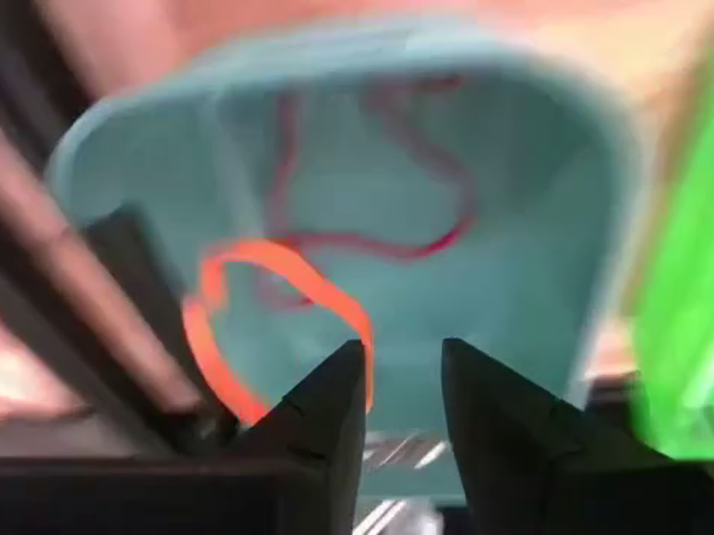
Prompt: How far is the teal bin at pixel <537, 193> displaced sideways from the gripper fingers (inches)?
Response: Right 1.5 inches.

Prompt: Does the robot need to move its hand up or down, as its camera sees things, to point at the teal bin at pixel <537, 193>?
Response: Up.

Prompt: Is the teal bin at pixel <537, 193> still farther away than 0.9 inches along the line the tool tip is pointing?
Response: Yes.

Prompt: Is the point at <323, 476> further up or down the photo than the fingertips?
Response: Down.

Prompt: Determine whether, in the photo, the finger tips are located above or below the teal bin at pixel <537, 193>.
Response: Below.

